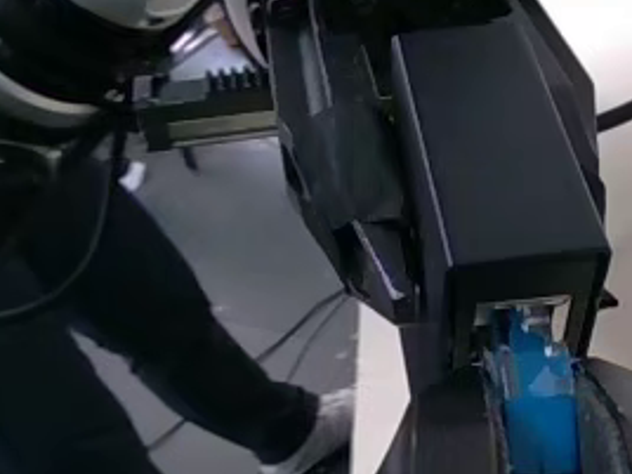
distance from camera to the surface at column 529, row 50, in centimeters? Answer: 13.2cm
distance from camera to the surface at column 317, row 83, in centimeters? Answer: 14.1cm
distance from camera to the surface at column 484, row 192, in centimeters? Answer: 10.6cm
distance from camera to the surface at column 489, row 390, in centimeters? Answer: 8.5cm
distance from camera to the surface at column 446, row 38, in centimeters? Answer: 13.6cm
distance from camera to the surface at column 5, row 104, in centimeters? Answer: 29.3cm
